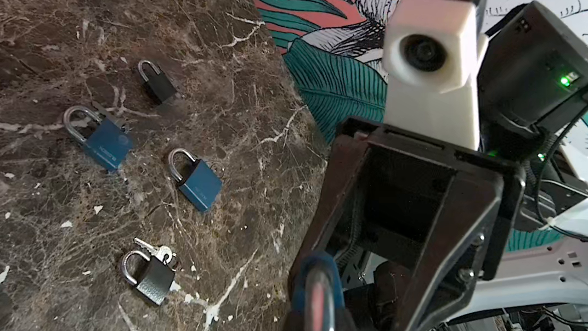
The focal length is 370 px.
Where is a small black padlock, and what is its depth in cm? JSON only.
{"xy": [159, 88], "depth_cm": 43.1}
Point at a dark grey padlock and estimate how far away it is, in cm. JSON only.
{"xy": [152, 285], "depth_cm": 33.0}
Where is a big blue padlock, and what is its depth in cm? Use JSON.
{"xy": [108, 143], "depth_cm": 34.7}
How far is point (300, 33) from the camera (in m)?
0.796
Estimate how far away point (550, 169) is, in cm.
28.4
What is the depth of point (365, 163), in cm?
18.9
